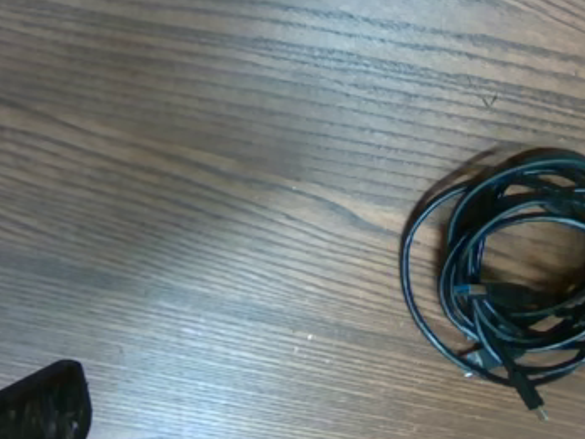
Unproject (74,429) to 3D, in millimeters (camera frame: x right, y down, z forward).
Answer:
(-36, 35, 98)

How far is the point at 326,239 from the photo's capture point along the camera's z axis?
0.293m

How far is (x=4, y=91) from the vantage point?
25.8cm

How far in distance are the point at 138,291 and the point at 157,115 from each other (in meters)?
0.092

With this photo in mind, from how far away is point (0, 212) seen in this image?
275mm

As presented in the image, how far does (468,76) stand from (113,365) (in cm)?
24.1

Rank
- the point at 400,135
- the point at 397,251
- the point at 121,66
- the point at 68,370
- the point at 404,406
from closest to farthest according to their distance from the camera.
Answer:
the point at 68,370 < the point at 121,66 < the point at 400,135 < the point at 397,251 < the point at 404,406

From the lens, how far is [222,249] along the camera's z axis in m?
0.290

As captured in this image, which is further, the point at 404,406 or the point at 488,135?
the point at 404,406

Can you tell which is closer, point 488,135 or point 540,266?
point 488,135

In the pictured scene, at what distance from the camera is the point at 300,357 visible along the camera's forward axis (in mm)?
315

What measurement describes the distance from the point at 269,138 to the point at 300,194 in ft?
0.107

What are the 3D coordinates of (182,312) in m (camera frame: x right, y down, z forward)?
(-0.057, 0.049, 0.299)

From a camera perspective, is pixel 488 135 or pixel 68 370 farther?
pixel 488 135

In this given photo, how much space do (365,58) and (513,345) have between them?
184 millimetres

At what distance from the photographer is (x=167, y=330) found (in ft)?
0.990

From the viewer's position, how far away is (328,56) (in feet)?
0.864

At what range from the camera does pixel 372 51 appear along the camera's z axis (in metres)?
0.264

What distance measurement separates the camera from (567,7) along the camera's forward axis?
0.868 feet

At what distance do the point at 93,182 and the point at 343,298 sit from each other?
5.57 inches

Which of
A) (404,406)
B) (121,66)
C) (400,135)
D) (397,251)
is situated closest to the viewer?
(121,66)

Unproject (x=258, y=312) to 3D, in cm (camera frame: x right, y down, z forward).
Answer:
(-1.8, 5.0, 30.3)

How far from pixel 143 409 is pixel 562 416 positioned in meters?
0.265
